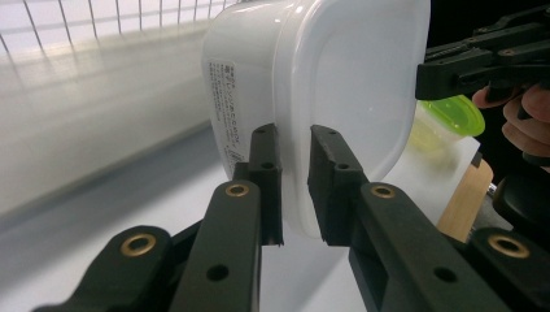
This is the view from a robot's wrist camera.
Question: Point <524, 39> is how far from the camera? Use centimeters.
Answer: It's about 18.3cm away.

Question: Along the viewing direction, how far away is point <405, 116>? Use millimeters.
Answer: It's 204mm away.

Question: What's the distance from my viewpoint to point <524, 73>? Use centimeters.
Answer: 17.3cm from the camera.

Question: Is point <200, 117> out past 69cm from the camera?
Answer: No

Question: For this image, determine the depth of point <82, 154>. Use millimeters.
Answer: I'd say 220mm.

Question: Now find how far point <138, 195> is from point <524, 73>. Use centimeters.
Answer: ~28.6cm

